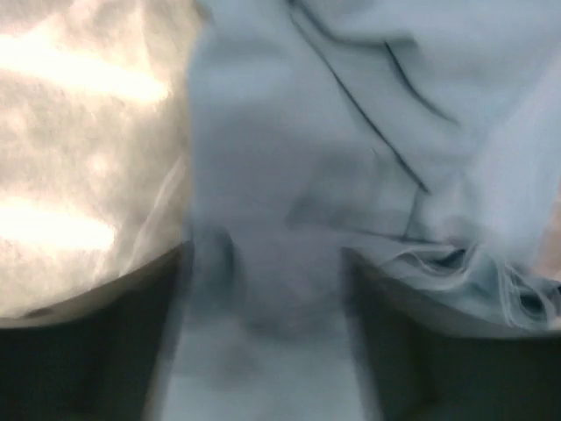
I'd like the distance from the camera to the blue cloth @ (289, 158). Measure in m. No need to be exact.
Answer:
Roughly 0.17 m.
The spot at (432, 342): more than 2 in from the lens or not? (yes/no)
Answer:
Yes.
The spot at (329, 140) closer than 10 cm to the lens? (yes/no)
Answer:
No.
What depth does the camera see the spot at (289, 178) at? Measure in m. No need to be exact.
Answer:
It's about 0.17 m away.
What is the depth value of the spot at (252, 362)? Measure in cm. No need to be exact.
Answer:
I'd say 19 cm.
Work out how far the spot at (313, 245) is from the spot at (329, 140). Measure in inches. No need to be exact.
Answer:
About 2 in, straight-line.
